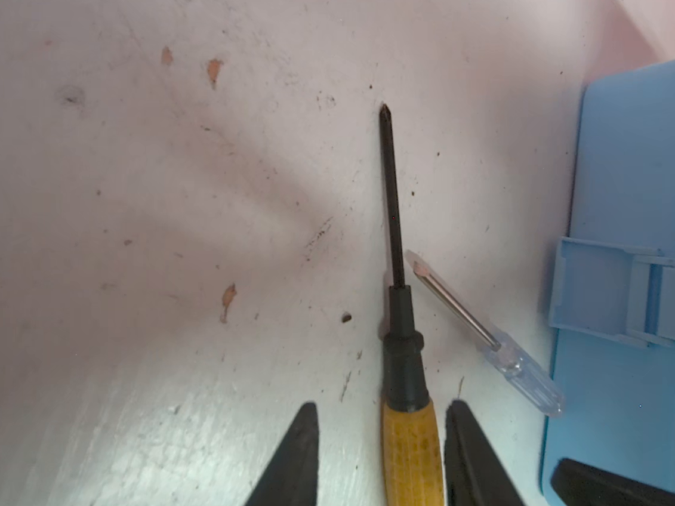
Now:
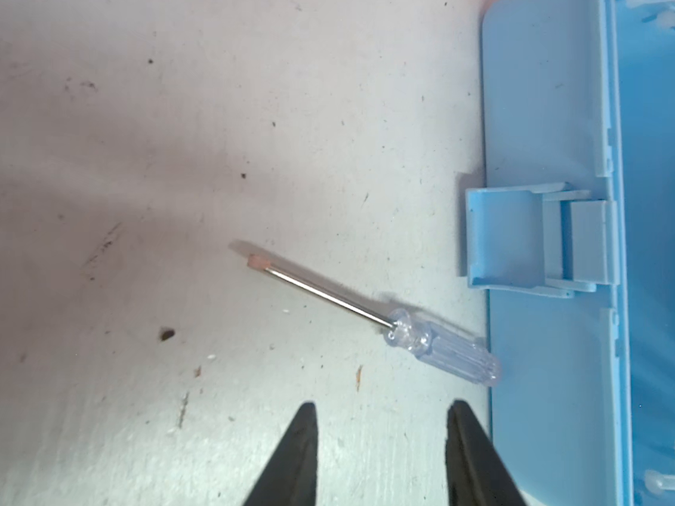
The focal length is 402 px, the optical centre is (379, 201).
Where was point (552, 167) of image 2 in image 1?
[645, 233]
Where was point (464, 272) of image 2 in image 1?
[544, 310]
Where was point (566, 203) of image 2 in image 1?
[656, 266]
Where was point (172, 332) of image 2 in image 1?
[349, 316]
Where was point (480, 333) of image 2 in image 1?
[544, 368]
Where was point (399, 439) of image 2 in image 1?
hidden
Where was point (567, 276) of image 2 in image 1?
[650, 330]
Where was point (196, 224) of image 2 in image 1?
[378, 228]
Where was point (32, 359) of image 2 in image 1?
[261, 319]
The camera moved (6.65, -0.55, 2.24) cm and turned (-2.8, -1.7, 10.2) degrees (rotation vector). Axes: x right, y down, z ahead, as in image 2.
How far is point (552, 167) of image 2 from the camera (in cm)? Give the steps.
Same point in image 1: (645, 233)
Lens distortion: small
Without the rotation = (645, 233) rotated by (2.8, 1.7, -10.2) degrees = (662, 164)
Shift in x = 662 - 552 = 110 px
Pixels from centre = 662 - 379 = 283 px
Depth = (focal length * move right - pixels from centre * move ahead) / shift = (402 * 6.65 - 283 * 2.24) / 110 = (2673.3 - 633.92) / 110 = 2039.38 / 110 = 18.5 cm
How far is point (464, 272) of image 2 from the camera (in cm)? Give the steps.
Same point in image 1: (544, 310)
Lens distortion: small, but non-square pixels can throw off triangulation
Estimated depth ≈ 21.3 cm
